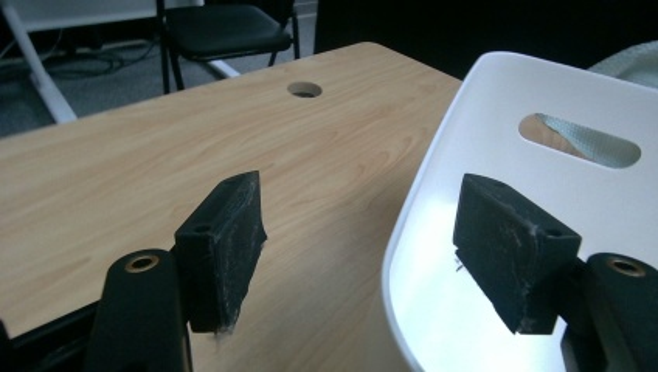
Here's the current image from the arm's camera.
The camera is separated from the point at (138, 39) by 190 cm.
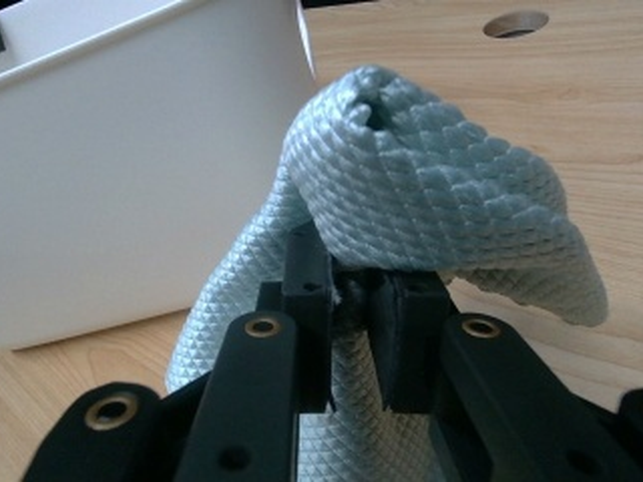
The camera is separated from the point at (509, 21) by 38 cm.
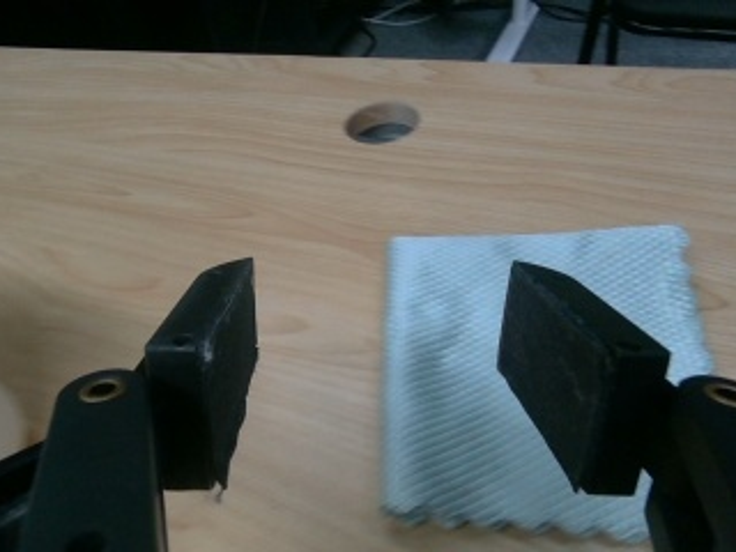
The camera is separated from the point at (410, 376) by 19 cm.
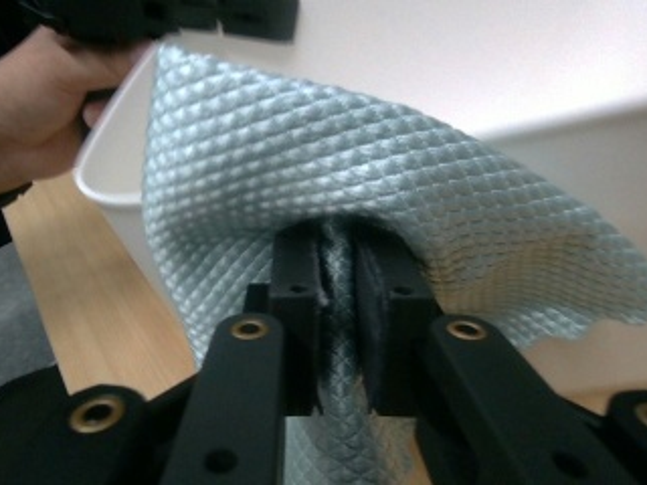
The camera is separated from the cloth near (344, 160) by 9 cm.
